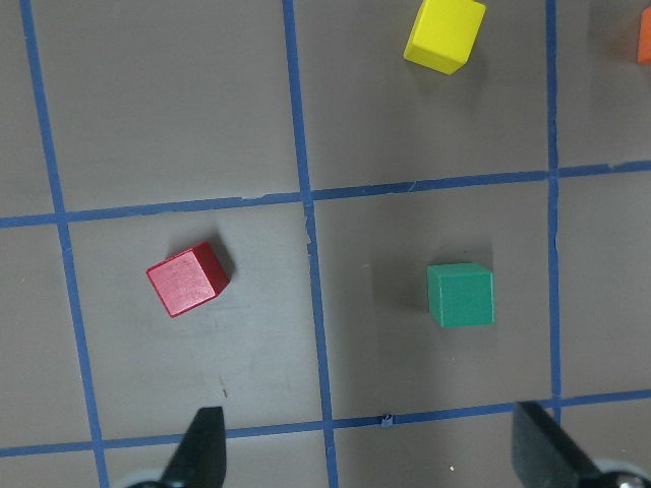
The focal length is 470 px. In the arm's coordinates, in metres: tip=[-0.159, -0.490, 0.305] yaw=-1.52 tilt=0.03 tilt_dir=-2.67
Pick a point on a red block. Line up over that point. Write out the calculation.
Red block: pixel (190, 279)
Where the gripper would land: (336, 261)
Error right in the image: about -0.133 m
Error up in the image: about -0.006 m
Image right, in the arm's axes = (cos(yaw), sin(yaw)) = (cos(-1.52), sin(-1.52)) = (0.051, -0.999)
Image up, in the arm's axes = (-sin(yaw), cos(yaw)) = (0.999, 0.051)
Move = error right * image right + error up * image up = -0.133 * (0.051, -0.999) + (-0.006) * (0.999, 0.051) = (-0.013, 0.133) m
Target = tip + move = (-0.159, -0.490) + (-0.013, 0.133) = (-0.172, -0.357) m
Length of the move = sqrt((-0.013)^2 + 0.133^2) = 0.134 m
Lined up already (within 0.02 m)? 0.134 >= 0.02, so no
